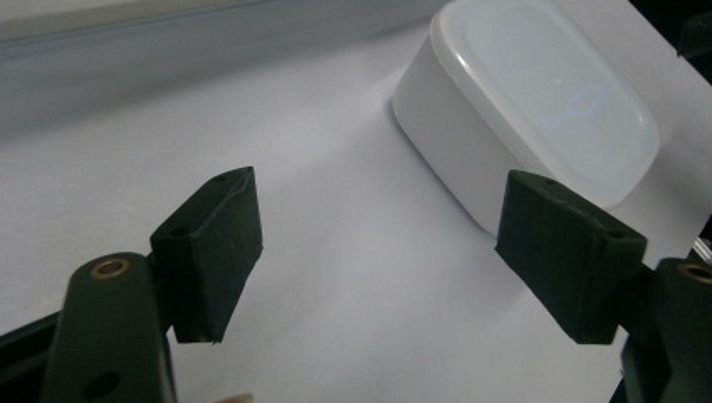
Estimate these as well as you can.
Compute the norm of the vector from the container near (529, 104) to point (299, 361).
0.152 metres.
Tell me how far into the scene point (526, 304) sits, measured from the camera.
0.202 metres.
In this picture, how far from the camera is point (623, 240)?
0.071 metres.
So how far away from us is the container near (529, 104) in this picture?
0.168 metres.
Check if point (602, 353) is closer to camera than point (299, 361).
No.
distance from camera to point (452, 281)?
0.190 metres.
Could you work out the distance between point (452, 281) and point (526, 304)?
0.049 metres.
